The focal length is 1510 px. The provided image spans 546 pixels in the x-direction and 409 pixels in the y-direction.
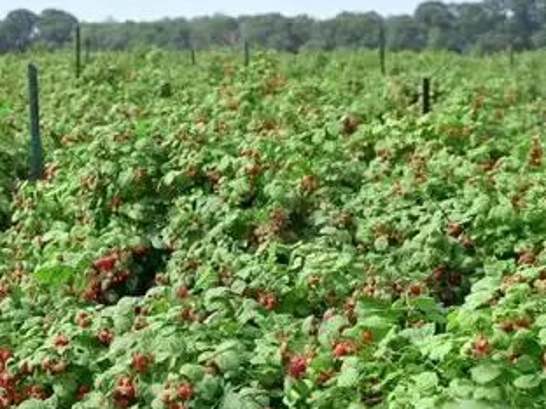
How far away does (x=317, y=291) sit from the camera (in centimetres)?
705

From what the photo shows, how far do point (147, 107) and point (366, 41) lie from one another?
61689mm

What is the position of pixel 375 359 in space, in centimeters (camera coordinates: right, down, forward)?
(37, 57, 558)

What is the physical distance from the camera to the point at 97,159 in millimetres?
10262

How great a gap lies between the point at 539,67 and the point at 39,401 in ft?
91.7

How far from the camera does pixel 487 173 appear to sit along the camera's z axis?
9.99 metres

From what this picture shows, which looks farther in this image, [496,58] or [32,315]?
[496,58]

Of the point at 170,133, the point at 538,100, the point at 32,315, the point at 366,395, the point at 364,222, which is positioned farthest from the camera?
the point at 538,100

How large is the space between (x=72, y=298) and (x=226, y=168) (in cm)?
262

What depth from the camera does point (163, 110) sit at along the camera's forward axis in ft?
46.8

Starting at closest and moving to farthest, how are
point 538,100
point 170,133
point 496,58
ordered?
point 170,133 → point 538,100 → point 496,58

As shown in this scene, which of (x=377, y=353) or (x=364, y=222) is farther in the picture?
(x=364, y=222)

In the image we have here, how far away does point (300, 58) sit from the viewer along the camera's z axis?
116 feet

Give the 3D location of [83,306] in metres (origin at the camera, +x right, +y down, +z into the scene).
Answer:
(-0.95, 0.52, 7.55)

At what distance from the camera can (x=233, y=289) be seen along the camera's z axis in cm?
698

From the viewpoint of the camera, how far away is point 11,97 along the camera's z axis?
1626 cm

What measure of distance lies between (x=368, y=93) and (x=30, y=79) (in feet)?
20.1

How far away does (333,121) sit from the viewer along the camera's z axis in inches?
487

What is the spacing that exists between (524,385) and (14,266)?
3846 mm

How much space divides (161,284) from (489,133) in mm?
5396

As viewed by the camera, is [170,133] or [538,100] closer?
[170,133]

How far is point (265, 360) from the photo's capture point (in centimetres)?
566

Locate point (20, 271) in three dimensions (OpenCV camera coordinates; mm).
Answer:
(-1359, 363, 8045)
